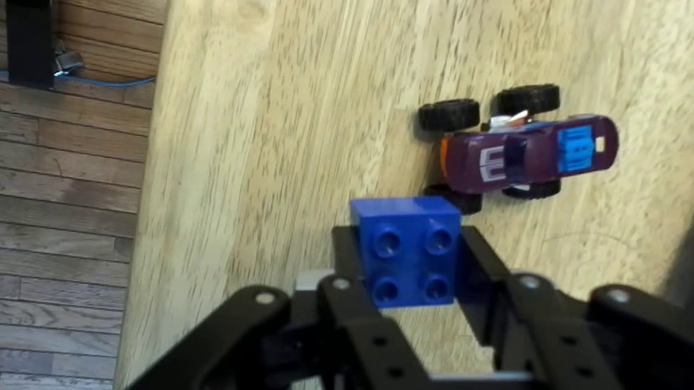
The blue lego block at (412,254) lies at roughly 164 mm from the camera.
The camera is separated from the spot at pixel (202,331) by 105 mm.
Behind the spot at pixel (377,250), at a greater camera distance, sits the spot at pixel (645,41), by 119 mm.
